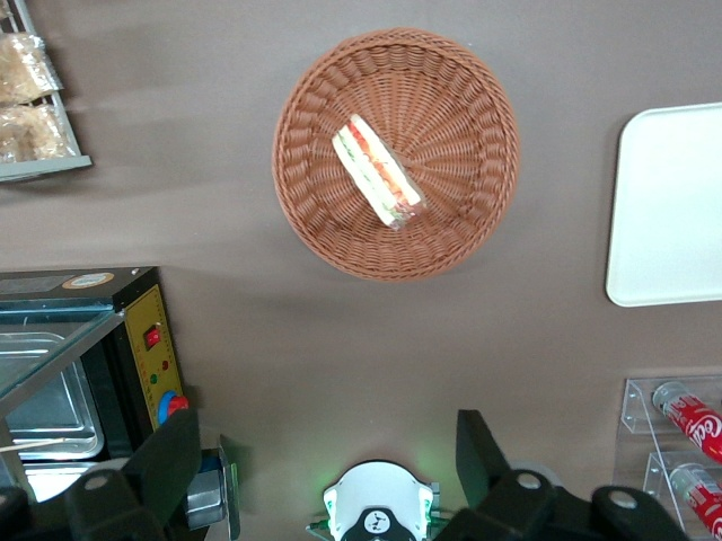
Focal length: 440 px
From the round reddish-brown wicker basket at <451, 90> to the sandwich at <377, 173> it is 0.149 m.
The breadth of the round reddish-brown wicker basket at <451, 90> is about 0.288 m.
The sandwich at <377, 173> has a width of 0.054 m.
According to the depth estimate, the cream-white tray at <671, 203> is 0.578 m from the camera.
